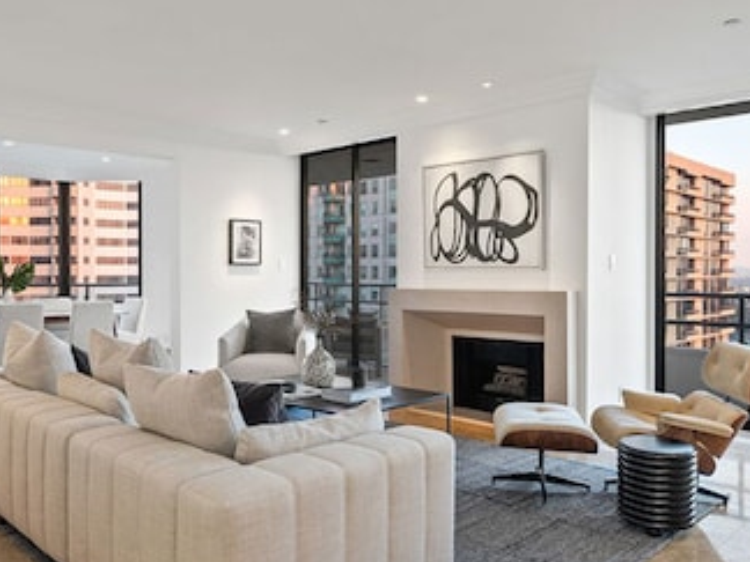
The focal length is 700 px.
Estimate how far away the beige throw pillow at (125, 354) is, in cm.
343.4
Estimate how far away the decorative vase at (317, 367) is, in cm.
477.3
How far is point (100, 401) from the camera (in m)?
3.194
